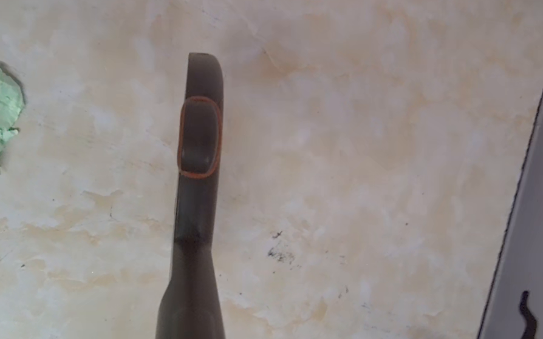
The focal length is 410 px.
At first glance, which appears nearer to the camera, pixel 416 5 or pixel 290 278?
pixel 290 278

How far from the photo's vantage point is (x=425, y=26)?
44.0cm

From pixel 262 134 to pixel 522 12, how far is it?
34.9 cm

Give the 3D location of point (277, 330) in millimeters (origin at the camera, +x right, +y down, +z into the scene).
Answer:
(2, 131, 359)

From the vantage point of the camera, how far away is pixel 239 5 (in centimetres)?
33.9

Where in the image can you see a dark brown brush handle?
[198, 204]

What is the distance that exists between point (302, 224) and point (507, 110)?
282 mm

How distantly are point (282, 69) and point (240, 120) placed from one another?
58 millimetres

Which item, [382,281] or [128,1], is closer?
[128,1]

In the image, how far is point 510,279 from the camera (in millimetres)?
555

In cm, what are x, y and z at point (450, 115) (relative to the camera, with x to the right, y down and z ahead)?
(17.6, -5.2, 45.9)

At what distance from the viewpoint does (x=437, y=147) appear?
45.0cm

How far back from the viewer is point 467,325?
47.4 centimetres

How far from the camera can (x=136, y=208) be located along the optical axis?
0.30m

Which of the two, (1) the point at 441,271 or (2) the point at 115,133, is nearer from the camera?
(2) the point at 115,133

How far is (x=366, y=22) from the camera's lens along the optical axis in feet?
1.32

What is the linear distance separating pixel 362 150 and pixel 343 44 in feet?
0.30

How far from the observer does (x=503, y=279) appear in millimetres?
562
